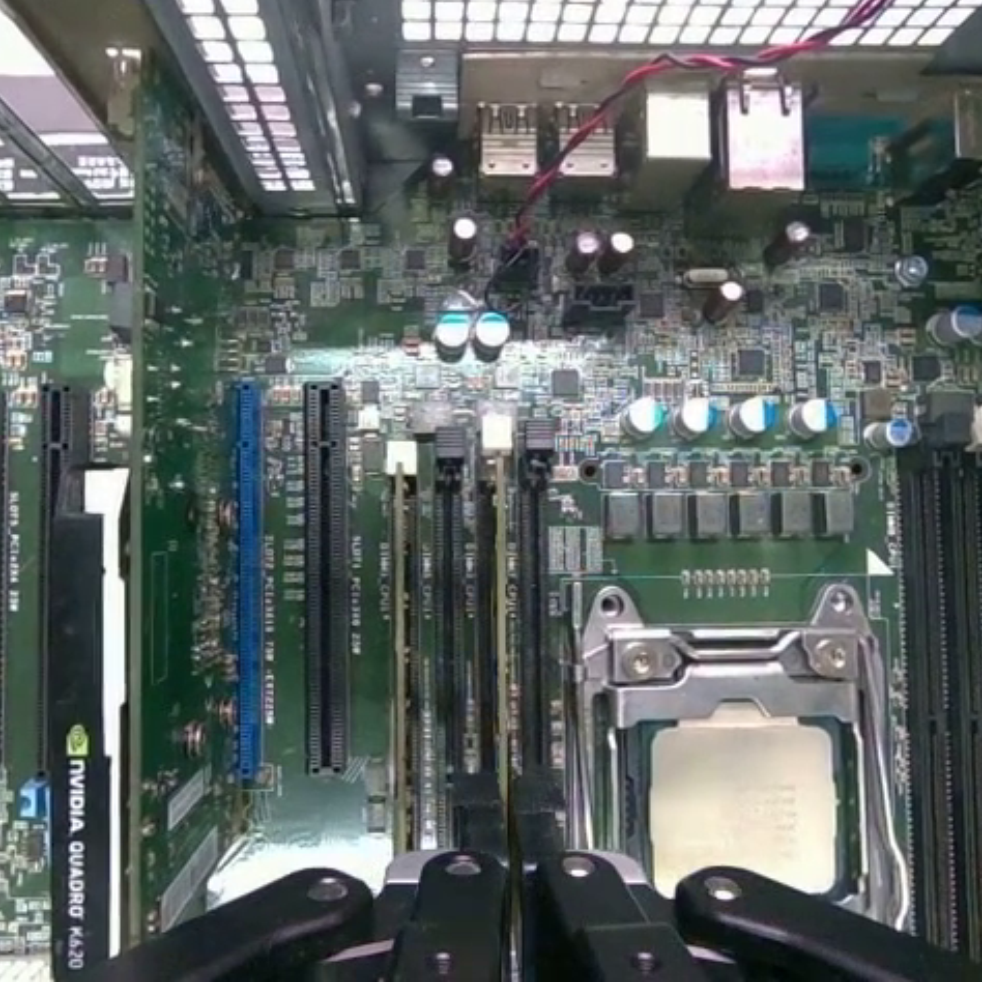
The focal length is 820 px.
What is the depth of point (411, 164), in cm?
19.9
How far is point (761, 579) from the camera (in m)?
0.198
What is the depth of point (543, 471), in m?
0.187
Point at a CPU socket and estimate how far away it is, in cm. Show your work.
Pixel: (736, 775)
Opposite edges: (568, 757), (891, 754)
Size in pixels = sqrt((891 - 568)^2 + (757 - 754)^2) = 323 px
Physical size ≈ 7.9 cm
Depth = focal length * physical size / size in pixels = 820 * 7.9 / 323 = 20.1 cm
